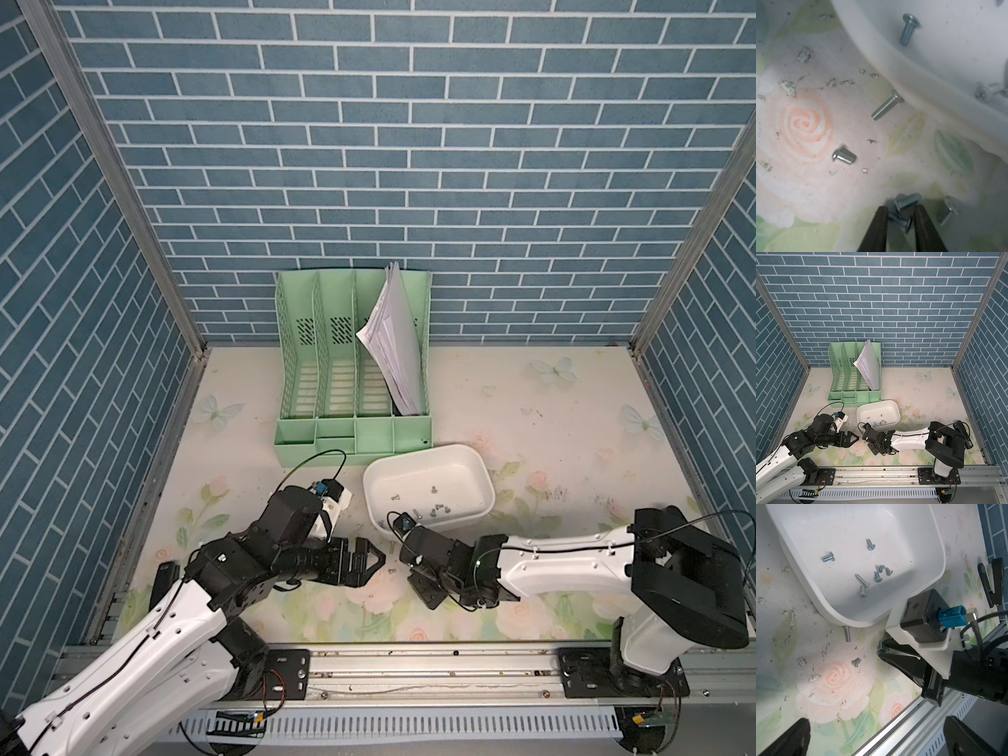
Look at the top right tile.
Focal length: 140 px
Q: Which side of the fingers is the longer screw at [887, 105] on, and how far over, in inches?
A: Left by 0.3 inches
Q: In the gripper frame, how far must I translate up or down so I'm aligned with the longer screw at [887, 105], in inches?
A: Up by 2.3 inches
